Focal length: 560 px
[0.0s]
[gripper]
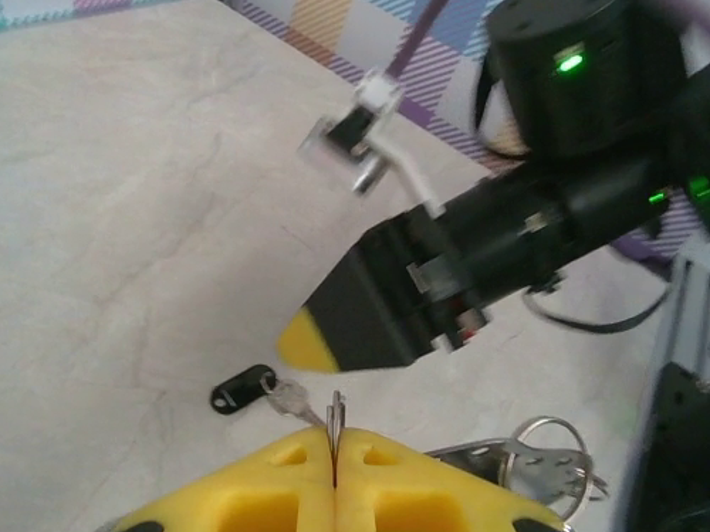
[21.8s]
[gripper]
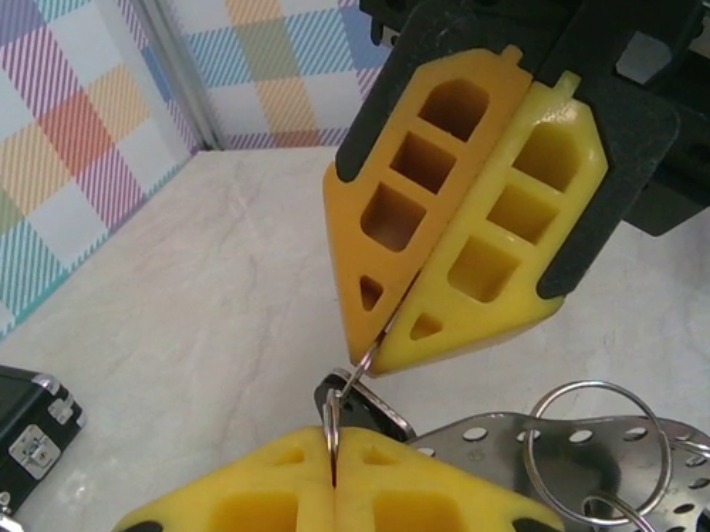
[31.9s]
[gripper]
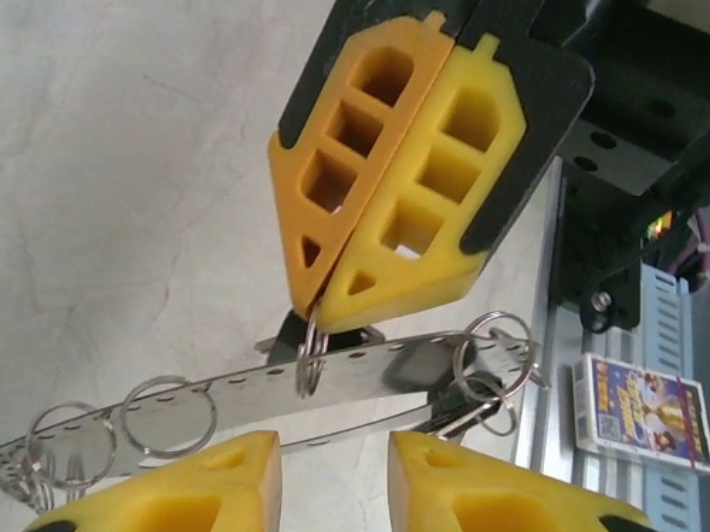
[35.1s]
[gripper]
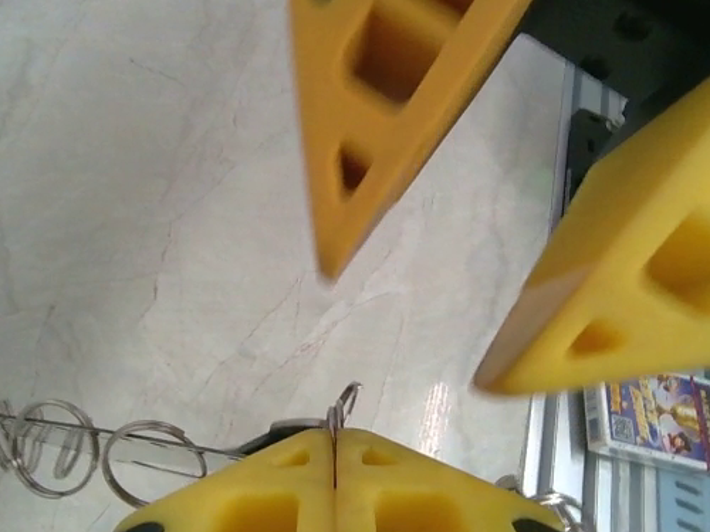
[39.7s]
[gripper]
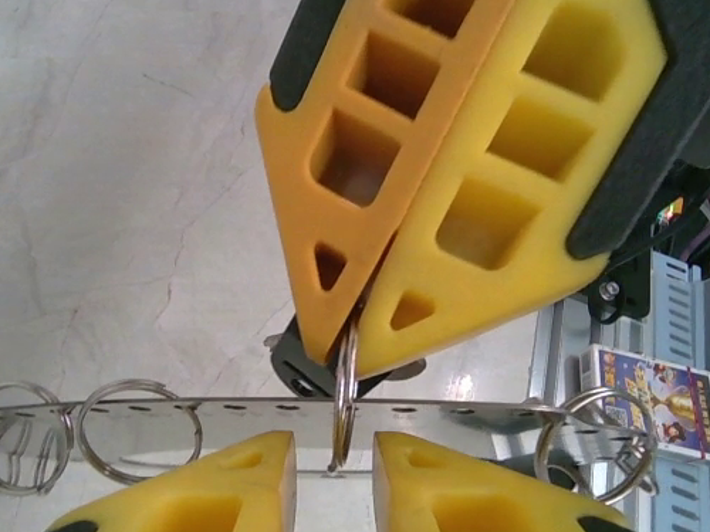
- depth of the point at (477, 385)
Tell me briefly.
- Around 36.1 centimeters.
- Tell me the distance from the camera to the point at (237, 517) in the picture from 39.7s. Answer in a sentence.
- It's 6.7 centimeters away.
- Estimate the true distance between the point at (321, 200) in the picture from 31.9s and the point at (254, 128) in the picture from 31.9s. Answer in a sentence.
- It comes to 31.2 centimeters.
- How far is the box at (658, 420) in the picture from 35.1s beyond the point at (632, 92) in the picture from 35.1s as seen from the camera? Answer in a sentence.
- I'd say 23.2 centimeters.
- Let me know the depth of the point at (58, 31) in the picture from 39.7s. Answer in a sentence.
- I'd say 40.4 centimeters.
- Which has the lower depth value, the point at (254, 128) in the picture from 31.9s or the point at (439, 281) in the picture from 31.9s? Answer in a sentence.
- The point at (439, 281) in the picture from 31.9s is the nearer one.
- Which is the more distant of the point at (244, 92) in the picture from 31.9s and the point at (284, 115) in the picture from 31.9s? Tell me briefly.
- The point at (244, 92) in the picture from 31.9s.
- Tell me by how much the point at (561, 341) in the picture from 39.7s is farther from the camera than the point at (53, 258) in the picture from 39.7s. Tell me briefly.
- Approximately 6.7 centimeters.
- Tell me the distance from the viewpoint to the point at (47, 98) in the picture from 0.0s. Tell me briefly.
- Approximately 50.3 centimeters.
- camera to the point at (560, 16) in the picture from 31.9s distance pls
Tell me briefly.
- About 9.8 centimeters from the camera.
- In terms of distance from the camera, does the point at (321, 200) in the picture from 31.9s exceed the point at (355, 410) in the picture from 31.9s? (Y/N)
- N.
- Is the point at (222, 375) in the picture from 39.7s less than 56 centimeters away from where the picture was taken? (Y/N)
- Y.
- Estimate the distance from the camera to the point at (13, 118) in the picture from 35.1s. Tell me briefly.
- 33.3 centimeters or so.
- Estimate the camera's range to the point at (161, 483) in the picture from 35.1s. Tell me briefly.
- 26.8 centimeters, roughly.
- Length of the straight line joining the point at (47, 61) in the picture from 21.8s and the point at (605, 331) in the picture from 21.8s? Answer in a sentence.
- That's roughly 70.7 centimeters.
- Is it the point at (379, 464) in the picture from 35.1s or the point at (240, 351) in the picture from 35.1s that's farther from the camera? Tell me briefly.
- The point at (240, 351) in the picture from 35.1s, by depth.
